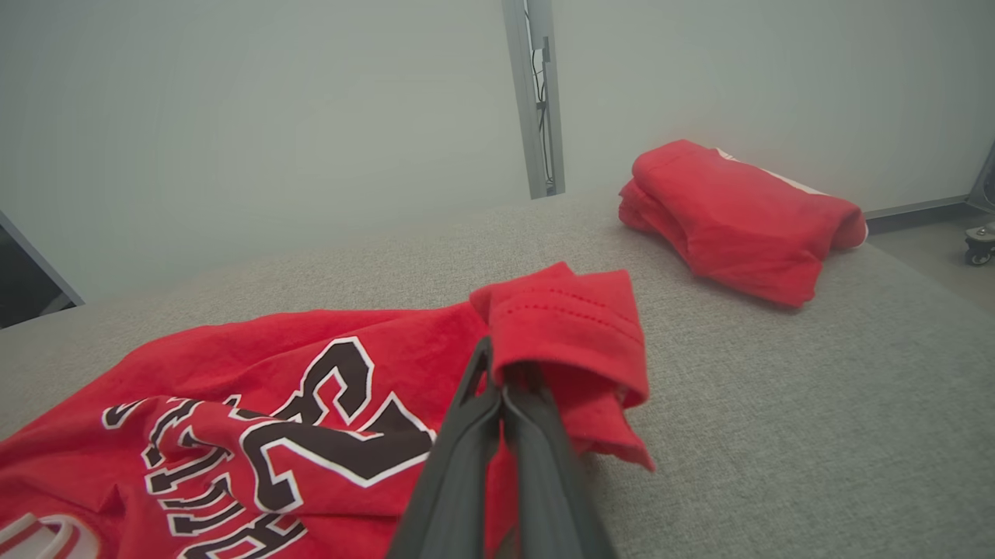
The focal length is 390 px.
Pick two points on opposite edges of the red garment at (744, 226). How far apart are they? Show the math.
True span ≈ 13.4 cm
Edges: (629, 182), (824, 258)
Span in the image = √((824 - 629)² + (258 - 182)²) = 209 px
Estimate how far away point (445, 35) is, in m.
0.572
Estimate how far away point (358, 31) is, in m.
0.559
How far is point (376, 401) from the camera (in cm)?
17.2
